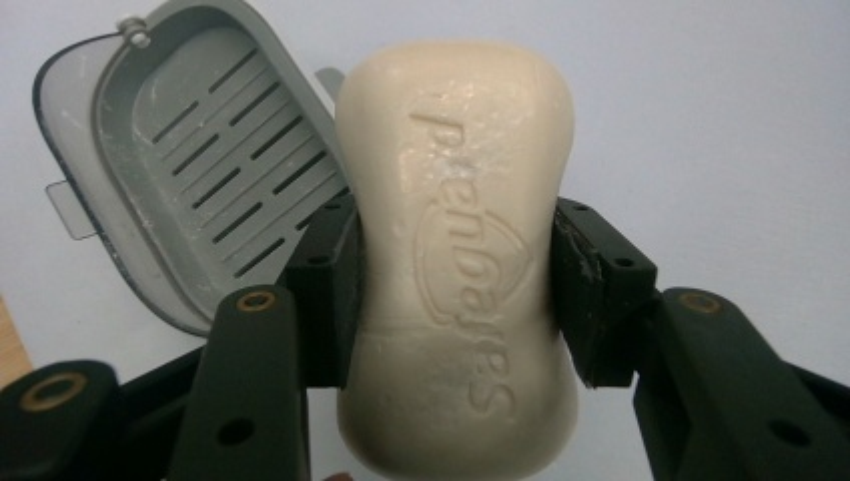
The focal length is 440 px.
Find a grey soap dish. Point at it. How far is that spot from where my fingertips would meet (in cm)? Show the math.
Where the fingertips would meet: at (444, 221), depth ≈ 10.8 cm
Grey soap dish: at (187, 127), depth ≈ 16.8 cm
Forward = object depth − fingertip depth = 16.8 − 10.8 = 6.0 cm
Right of the fingertips ≈ -9.7 cm
Down from the fingertips ≈ -3.9 cm
Straight-line distance = √(forward² + right² + down²) = √(6.0² + (-9.7)² + (-3.9)²) = 12.1 cm
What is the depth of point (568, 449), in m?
0.18
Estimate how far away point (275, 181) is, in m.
0.16
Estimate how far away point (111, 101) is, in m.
0.17
